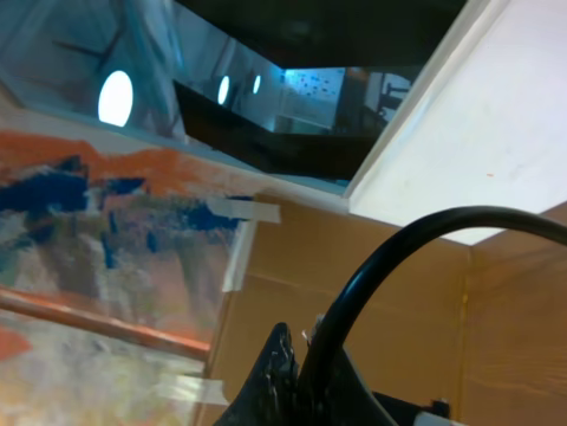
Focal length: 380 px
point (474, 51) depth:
495 mm
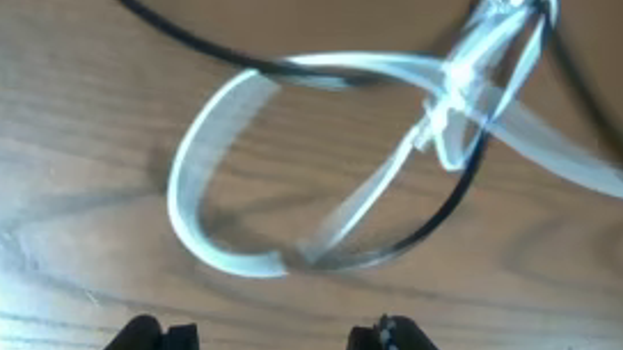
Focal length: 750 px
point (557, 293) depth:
559 mm
